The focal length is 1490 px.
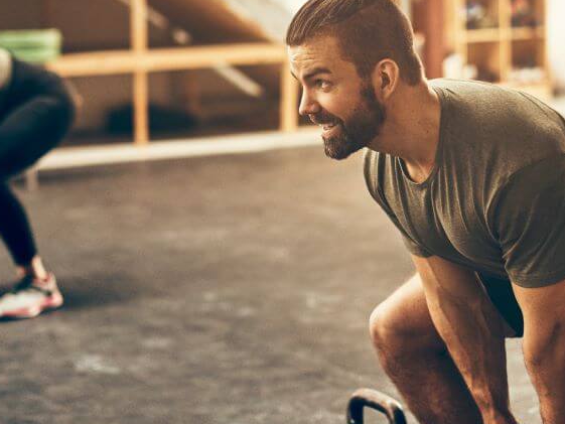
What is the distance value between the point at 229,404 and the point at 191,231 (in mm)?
2500

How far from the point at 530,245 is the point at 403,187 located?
0.26 m

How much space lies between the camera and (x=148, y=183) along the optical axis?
750 centimetres

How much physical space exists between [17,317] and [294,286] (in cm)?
96

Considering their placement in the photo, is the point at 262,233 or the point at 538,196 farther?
the point at 262,233

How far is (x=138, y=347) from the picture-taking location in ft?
14.5

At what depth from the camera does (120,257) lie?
578 cm

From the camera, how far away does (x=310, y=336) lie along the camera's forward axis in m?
4.48

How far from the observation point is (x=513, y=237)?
2.25m

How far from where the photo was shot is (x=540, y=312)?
2.29 metres

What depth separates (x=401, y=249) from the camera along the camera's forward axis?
581 cm

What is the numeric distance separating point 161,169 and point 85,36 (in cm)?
196

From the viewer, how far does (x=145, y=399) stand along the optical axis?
3893 millimetres

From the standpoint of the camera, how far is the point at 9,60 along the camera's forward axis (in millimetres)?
4980

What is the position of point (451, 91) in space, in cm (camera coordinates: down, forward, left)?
(-19, 237, -27)

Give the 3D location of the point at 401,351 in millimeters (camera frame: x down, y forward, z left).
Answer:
(250, 2657, -212)

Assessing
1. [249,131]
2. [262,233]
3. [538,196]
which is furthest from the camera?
[249,131]

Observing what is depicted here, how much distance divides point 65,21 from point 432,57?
7.75 feet

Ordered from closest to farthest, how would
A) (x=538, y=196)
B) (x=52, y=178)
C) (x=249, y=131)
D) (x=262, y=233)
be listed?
1. (x=538, y=196)
2. (x=262, y=233)
3. (x=52, y=178)
4. (x=249, y=131)

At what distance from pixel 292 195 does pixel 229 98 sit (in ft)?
9.93

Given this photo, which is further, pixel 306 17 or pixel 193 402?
pixel 193 402

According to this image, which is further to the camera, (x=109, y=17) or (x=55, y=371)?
(x=109, y=17)

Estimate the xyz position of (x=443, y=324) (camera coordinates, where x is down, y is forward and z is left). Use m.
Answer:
(0.19, 2.52, -0.27)
